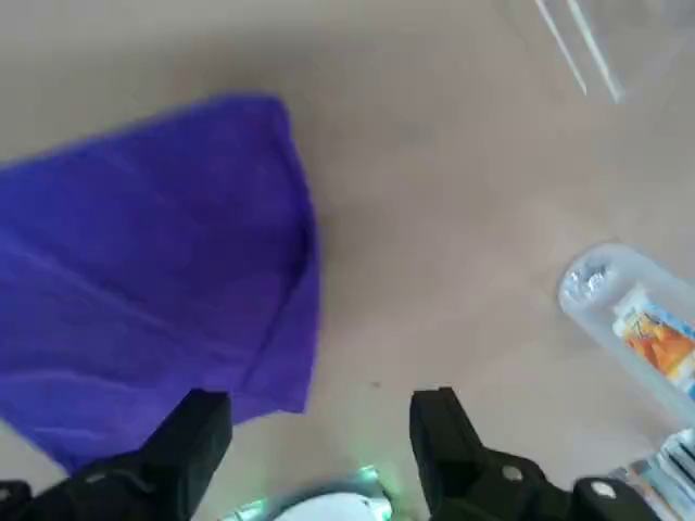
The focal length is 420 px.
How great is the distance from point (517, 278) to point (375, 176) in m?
0.188

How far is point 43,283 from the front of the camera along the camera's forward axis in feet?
0.914

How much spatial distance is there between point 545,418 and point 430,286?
1.093 ft

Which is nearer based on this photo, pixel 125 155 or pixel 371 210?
pixel 125 155

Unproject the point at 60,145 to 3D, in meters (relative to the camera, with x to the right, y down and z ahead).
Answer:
(-0.166, -0.068, 0.238)

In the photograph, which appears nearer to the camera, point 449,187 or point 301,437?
point 449,187

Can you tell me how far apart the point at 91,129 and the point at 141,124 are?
27 millimetres

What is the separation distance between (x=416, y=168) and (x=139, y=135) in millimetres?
183

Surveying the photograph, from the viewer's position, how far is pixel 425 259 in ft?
1.171

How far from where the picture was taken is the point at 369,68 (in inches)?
10.26

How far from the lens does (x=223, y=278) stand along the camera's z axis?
31.4 centimetres

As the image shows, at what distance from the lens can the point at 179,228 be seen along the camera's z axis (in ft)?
0.929

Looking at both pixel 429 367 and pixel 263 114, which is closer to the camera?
pixel 263 114

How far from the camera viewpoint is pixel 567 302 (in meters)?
0.425

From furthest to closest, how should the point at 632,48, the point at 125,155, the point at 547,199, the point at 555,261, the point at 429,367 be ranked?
the point at 429,367 > the point at 555,261 > the point at 547,199 > the point at 632,48 > the point at 125,155

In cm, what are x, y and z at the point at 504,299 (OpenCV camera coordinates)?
(15.1, 3.3, 41.2)

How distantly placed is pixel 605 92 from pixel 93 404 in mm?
476

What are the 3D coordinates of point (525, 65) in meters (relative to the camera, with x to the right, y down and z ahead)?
(0.119, -0.137, 0.286)

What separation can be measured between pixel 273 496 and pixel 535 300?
37.6 centimetres

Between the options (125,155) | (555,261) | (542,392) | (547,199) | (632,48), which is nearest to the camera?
(125,155)

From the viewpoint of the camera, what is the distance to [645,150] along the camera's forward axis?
13.97 inches

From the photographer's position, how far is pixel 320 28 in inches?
9.50

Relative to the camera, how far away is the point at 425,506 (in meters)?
0.620
